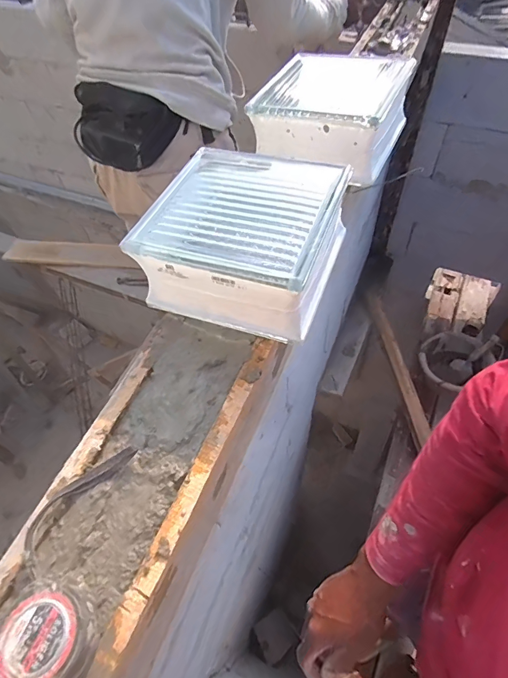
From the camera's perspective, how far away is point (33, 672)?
0.250 m

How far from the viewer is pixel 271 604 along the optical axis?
243.0cm

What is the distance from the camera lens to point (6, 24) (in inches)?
68.50

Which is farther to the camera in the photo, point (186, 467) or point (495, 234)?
point (495, 234)

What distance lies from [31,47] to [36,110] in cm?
33.9

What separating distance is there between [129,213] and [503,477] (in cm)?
92.0

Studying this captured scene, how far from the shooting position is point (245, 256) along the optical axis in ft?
1.222

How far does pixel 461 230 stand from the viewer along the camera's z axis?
1.631 metres

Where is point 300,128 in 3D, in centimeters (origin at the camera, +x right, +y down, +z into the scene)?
(6.4, -28.8, 53.9)

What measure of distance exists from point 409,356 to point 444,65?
3.331 ft

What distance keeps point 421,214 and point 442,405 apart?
80.1 cm

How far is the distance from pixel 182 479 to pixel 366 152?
0.461 meters

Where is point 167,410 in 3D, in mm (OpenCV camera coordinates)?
(-86, 71, 391)

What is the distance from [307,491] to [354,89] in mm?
2440

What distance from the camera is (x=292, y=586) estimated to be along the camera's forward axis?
2437mm

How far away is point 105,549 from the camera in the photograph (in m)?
0.325

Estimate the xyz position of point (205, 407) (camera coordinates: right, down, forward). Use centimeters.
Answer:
(-4.9, 6.8, 39.0)

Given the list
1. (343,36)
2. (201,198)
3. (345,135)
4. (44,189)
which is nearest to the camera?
(201,198)

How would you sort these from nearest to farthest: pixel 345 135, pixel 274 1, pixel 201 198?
pixel 201 198
pixel 345 135
pixel 274 1

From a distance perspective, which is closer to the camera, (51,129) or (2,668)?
(2,668)

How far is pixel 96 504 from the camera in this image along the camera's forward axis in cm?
34.5

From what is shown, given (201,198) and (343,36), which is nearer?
(201,198)

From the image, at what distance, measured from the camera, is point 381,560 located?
16.79 inches
